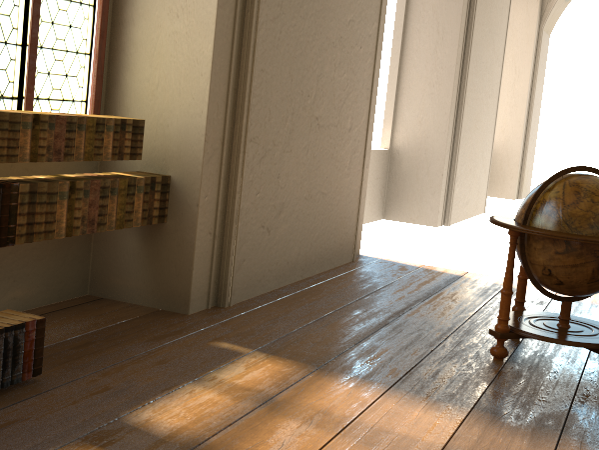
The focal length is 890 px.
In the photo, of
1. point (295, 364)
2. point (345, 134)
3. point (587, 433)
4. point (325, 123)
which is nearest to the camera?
point (587, 433)

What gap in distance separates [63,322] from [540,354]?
3.47 m

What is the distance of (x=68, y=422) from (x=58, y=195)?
1657 mm

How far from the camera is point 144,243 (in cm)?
687

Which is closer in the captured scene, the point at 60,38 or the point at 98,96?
the point at 60,38

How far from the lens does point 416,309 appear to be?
25.4ft

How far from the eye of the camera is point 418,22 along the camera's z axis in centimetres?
1385

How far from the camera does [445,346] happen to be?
6.58m

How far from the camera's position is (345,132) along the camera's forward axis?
9.16 m

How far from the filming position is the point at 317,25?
8.04m

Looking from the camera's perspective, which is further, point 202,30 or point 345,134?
point 345,134

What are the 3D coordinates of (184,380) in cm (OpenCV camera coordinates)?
(-67, 90, 521)

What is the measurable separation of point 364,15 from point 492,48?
7177 mm

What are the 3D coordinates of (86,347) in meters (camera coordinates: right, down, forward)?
(-1.34, 0.77, 5.68)

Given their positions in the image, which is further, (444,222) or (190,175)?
(444,222)

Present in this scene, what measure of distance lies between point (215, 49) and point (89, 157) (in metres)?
1.37

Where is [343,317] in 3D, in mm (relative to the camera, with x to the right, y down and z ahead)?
(362, 746, 7182)

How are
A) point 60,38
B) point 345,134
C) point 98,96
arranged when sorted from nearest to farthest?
point 60,38 → point 98,96 → point 345,134

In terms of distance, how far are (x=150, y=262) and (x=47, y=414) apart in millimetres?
2471

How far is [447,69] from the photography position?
1373 cm

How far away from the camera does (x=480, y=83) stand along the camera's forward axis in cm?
1516

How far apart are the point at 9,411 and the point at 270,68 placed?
3.72 metres

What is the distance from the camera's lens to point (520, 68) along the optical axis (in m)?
20.9
